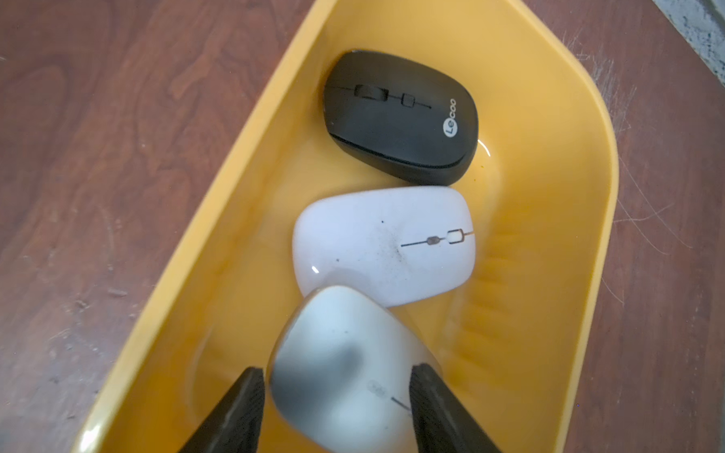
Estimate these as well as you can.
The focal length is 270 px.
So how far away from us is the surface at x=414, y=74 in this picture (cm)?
14.8 centimeters
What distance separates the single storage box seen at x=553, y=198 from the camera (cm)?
17.1 centimeters
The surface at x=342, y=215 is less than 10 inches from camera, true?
yep
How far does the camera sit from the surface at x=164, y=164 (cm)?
12.2 centimeters
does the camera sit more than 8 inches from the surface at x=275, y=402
nope
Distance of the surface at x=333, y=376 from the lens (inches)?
4.2 inches
